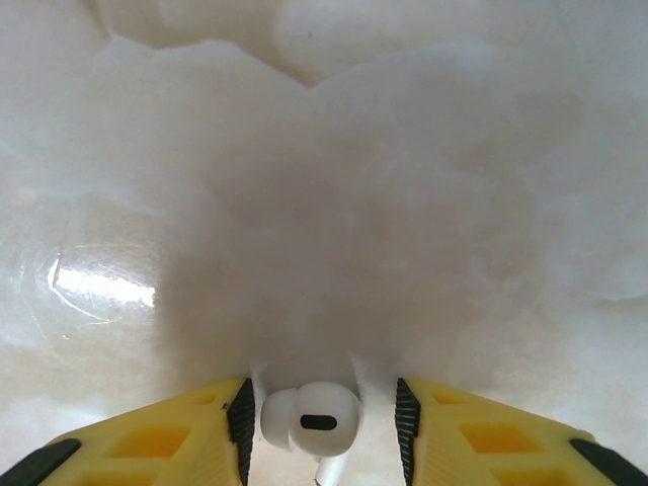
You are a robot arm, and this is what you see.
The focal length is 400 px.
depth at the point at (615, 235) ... 8.4 cm.
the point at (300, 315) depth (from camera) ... 8.6 cm.
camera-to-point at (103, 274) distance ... 7.9 cm.
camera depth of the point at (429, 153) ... 7.6 cm.
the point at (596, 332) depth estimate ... 9.3 cm.
